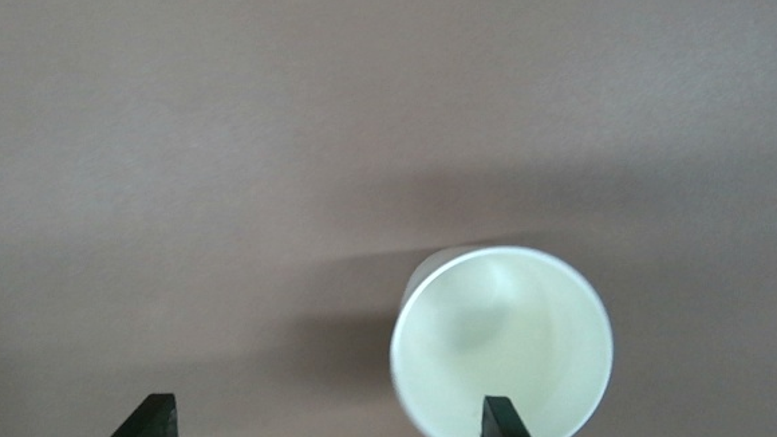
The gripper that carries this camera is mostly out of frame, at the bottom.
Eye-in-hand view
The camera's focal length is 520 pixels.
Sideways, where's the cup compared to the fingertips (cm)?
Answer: right by 8.0
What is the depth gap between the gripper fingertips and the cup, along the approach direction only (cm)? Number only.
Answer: 10.0
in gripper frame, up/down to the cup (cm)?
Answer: up by 0.6
